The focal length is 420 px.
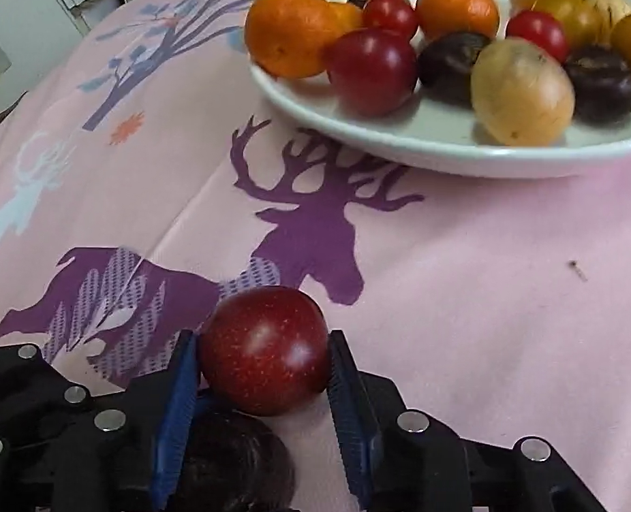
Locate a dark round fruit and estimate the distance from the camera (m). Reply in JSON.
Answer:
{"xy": [231, 474], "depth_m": 0.100}

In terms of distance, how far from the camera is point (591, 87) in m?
0.134

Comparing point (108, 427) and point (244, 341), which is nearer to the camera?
point (108, 427)

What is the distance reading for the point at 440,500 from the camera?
0.060 meters

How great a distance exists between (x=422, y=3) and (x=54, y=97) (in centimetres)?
36.3

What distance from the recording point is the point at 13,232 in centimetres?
24.1

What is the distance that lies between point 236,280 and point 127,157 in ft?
0.452

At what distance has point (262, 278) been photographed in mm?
161

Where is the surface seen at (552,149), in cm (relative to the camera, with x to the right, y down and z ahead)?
(7.3, -3.1, 11.0)

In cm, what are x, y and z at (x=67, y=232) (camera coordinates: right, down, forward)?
(-14.7, -1.3, 21.9)

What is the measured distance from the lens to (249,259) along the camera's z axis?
6.59 inches

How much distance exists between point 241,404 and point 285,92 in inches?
5.36

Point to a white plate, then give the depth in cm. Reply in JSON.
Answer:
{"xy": [480, 164], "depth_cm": 12.5}

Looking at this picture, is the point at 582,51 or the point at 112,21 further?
the point at 112,21

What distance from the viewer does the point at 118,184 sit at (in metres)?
0.227

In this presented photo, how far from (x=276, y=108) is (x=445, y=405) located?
0.567 ft

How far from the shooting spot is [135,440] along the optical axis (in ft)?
0.238

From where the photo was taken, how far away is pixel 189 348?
109 mm

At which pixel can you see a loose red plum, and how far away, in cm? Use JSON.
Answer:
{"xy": [265, 351], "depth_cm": 10.5}

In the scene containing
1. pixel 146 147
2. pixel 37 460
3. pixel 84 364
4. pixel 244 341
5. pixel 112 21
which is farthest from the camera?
pixel 112 21
